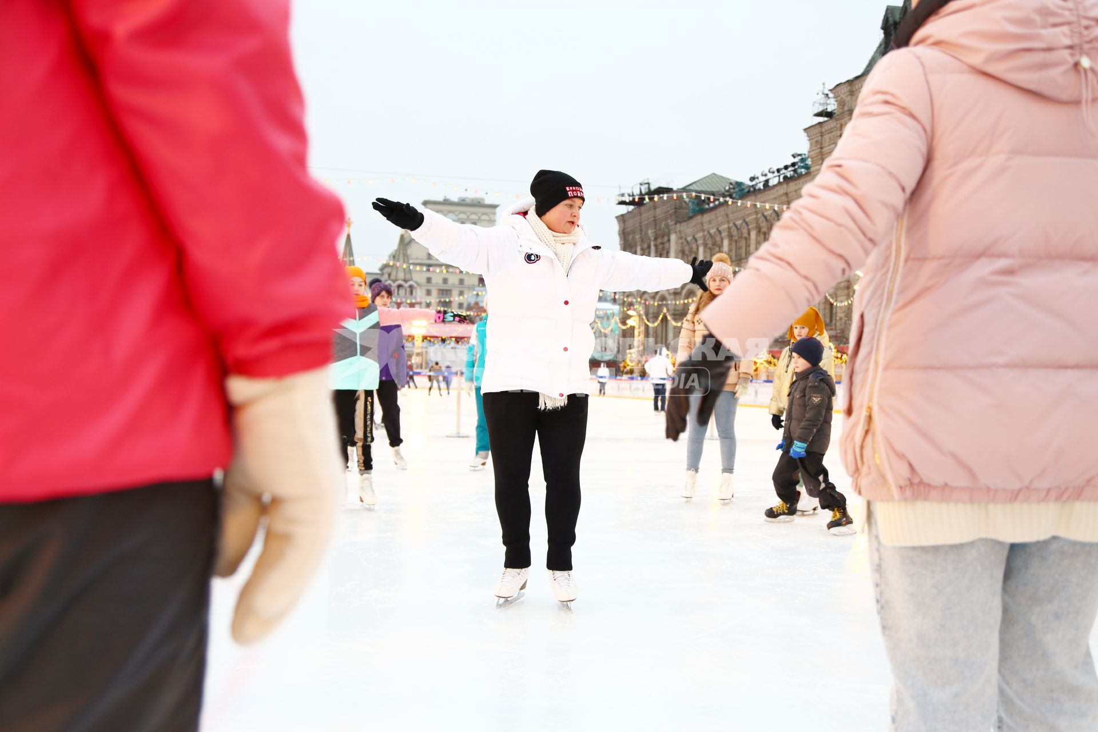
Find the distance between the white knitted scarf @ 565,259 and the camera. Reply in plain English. Close to 4.55 m.
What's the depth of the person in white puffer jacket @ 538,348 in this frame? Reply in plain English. 4.44 m from the camera.
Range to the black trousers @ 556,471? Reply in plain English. About 4.54 m from the camera.
